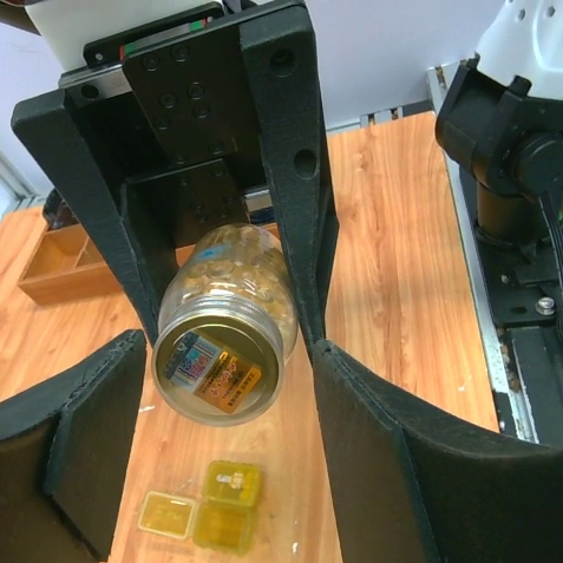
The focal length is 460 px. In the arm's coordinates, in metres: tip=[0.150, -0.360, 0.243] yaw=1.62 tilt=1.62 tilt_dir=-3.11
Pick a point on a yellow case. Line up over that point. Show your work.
Yellow case: pixel (229, 522)
Where the gripper would land: (228, 344)
Gap right in the image ≈ -0.092 m
Gap up in the image ≈ 0.013 m, ignoring height (the point only appears below the landing spot because of the viewpoint)
Image right, in the arm's axes = (cos(yaw), sin(yaw)) = (cos(1.62), sin(1.62)) = (-0.049, 0.999)
Image up, in the arm's axes = (-sin(yaw), cos(yaw)) = (-0.999, -0.049)
Move = gap right × image right + gap up × image up = -0.092 × (-0.049, 0.999) + 0.013 × (-0.999, -0.049) = (-0.008, -0.093) m
New position = tip + move = (0.150, -0.360) + (-0.008, -0.093) = (0.142, -0.453) m
Distance to move = √((-0.008)² + (-0.093)²) = 0.093 m
Already lined up (within 0.02 m)? 0.093 ≥ 0.02, so no
